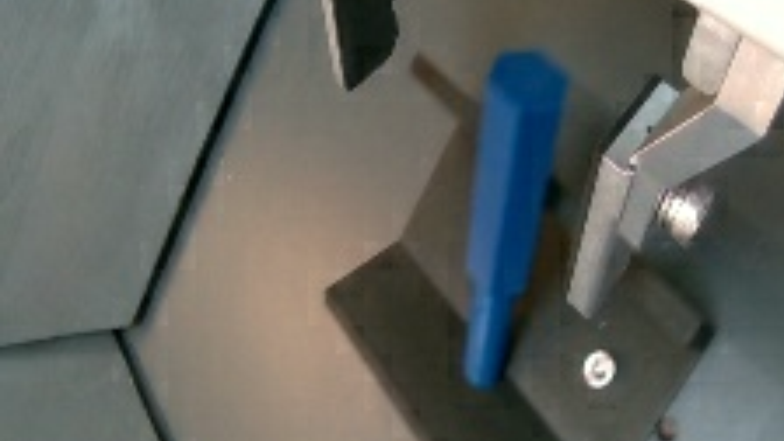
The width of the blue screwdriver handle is 1.8 cm.
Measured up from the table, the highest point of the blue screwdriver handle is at 8.6 cm.
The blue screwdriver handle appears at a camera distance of 13.9 cm.
